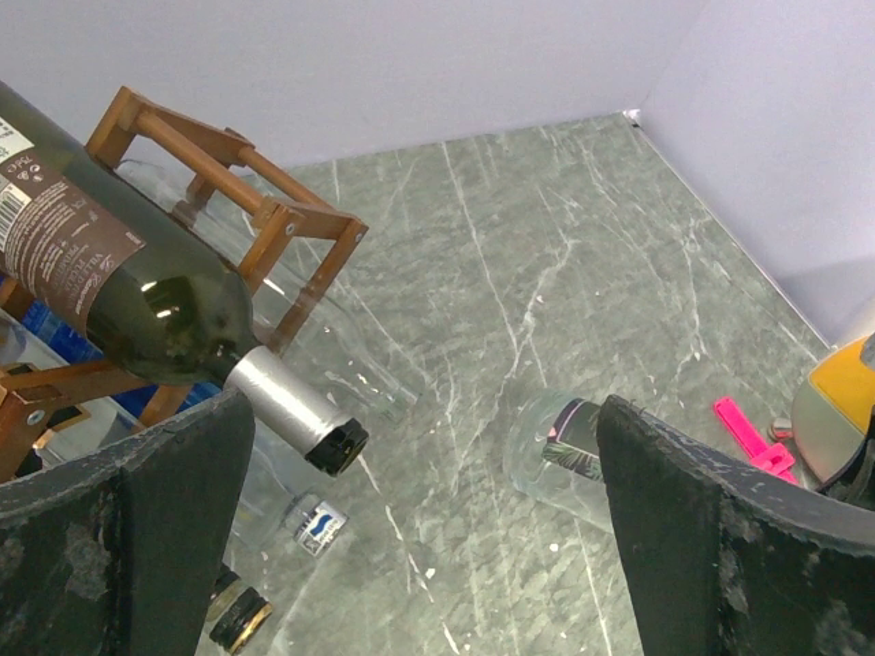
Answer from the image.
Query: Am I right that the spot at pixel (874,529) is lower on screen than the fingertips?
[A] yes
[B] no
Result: A
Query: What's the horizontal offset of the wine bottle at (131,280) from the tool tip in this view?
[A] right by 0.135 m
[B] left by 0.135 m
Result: B
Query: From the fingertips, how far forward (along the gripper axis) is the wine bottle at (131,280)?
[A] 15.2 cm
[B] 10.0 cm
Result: B
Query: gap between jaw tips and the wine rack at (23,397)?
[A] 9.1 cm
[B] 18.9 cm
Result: B
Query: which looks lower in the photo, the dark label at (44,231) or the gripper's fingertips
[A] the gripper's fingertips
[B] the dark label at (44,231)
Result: A
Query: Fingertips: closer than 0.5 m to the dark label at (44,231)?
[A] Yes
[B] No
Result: A
